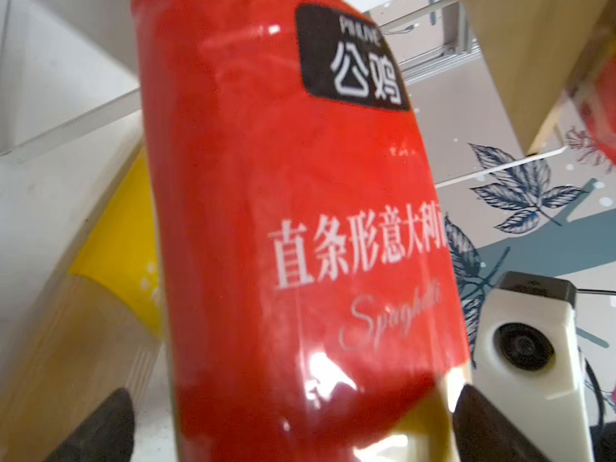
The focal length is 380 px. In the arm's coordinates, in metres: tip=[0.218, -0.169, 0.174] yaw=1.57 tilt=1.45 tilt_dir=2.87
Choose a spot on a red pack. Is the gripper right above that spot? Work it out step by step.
Red pack: at (317, 324)
Spot straight below the gripper: (288, 405)
Gap right in the image: about -0.027 m (as if seen from straight overhead; perspective puts the point's pixel right of the landing spot)
Gap up in the image: about 0.003 m
Image right, in the arm's axes = (cos(yaw), sin(yaw)) = (cos(1.57), sin(1.57)) = (0.001, 1.000)
Image up, in the arm's axes = (-sin(yaw), cos(yaw)) = (-1.000, 0.001)
Move = gap right * image right + gap up * image up = -0.027 * (0.001, 1.000) + 0.003 * (-1.000, 0.001) = (-0.003, -0.027) m
New position = tip + move = (0.218, -0.169) + (-0.003, -0.027) = (0.215, -0.196) m
Distance to move = sqrt((-0.003)^2 + (-0.027)^2) = 0.027 m
Lined up (within 0.02 m)? 0.027 >= 0.02, so no
